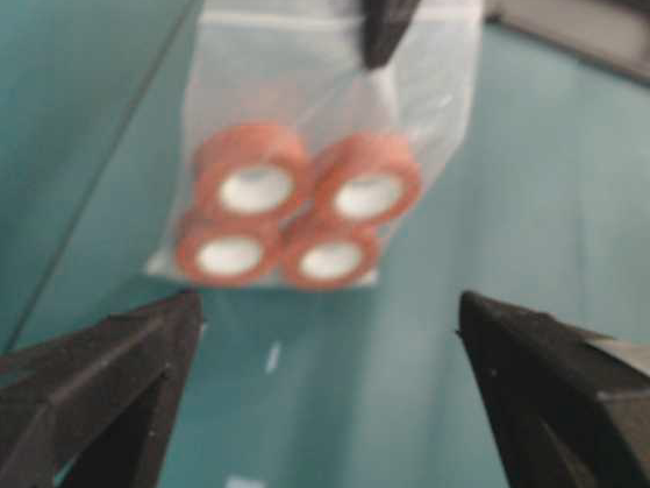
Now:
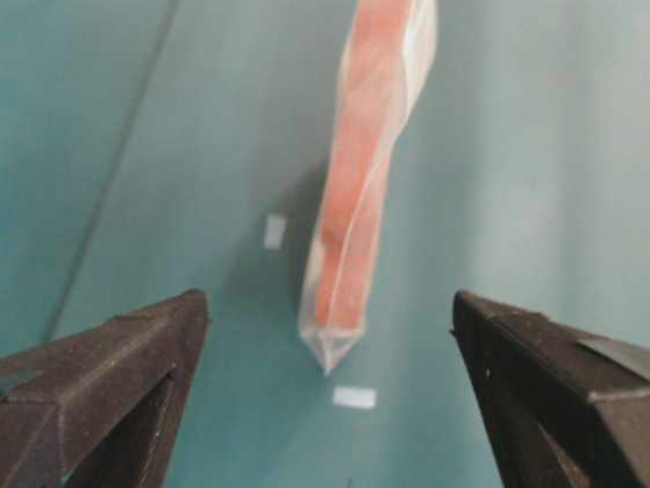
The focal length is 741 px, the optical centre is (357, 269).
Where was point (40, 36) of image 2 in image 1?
[15, 117]
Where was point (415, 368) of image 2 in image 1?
[304, 467]
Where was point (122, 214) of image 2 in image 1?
[67, 294]
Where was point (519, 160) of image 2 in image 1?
[418, 294]
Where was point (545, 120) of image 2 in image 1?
[446, 263]
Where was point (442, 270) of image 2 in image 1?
[339, 383]
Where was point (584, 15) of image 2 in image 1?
[492, 175]
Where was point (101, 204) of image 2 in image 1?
[49, 281]
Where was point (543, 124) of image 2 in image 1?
[443, 266]
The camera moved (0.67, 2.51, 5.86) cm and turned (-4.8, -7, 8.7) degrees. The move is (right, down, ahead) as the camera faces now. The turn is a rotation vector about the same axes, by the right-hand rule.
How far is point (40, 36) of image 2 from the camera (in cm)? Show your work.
Match in image 1: (15, 117)
Lens distortion: small
With the camera's turn undone = (15, 117) rotated by (4.8, 7, -8.7) degrees = (92, 106)
Disparity in y = 106 - 36 = 70 px
Pixels from centre = 106 - 269 = -163 px
Depth = (focal length · move down - pixels from centre · move ahead) / disparity = (741 · 2.51 - (-163) · 5.86) / 70 = (1859.91 - (-955.18)) / 70 = 2815.09 / 70 = 40.2 cm
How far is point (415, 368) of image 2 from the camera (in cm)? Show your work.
Match in image 1: (304, 467)
Lens distortion: small
With the camera's turn undone = (304, 467) rotated by (4.8, 7, -8.7) degrees = (420, 401)
Disparity in y = 401 - 368 = 33 px
Pixels from centre = 401 - 269 = 132 px
Depth = (focal length · move down - pixels from centre · move ahead) / disparity = (741 · 2.51 - 132 · 5.86) / 33 = (1859.91 - 773.52) / 33 = 1086.39 / 33 = 32.9 cm
